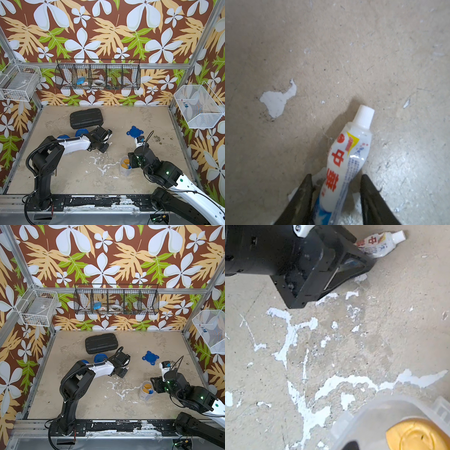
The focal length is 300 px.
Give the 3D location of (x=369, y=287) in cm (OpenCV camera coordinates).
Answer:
(3.7, -5.3, 34.5)

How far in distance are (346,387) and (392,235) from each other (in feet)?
0.541

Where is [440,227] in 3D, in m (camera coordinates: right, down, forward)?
(0.115, -0.118, 0.317)

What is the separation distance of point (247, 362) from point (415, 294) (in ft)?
0.678

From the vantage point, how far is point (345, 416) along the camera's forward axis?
326mm

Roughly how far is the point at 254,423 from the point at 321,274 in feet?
0.599

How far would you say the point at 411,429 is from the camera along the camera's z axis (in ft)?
0.565

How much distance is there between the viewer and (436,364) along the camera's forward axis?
0.290 metres

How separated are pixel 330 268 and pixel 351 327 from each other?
3.45 inches

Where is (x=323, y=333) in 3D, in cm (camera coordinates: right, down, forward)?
(-1.2, -0.6, 36.0)

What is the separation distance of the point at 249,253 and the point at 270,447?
7.73 inches

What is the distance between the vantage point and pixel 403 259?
331 mm

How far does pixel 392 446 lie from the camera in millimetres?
177

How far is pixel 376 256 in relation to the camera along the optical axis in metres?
0.347

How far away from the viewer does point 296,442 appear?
34.7 cm

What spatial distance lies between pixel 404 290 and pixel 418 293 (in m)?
0.017

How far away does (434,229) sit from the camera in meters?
0.320

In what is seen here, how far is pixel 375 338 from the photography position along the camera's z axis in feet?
1.078
